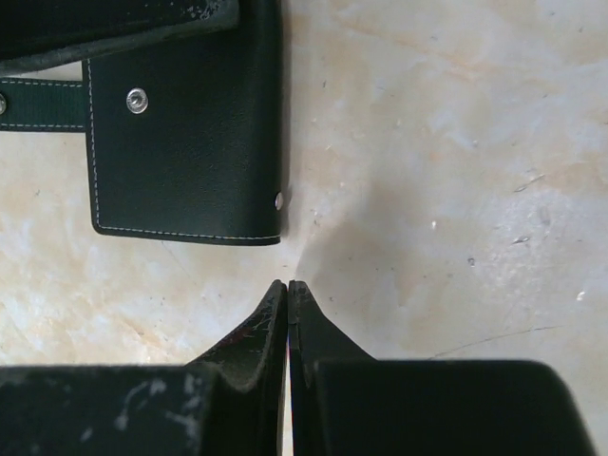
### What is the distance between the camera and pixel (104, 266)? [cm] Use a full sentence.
Pixel (104, 266) sits 19.0 cm from the camera.

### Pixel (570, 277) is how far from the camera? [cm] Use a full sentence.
Pixel (570, 277) is at a depth of 13.7 cm.

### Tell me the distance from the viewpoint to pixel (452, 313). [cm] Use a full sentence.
By my estimate, pixel (452, 313) is 15.1 cm from the camera.

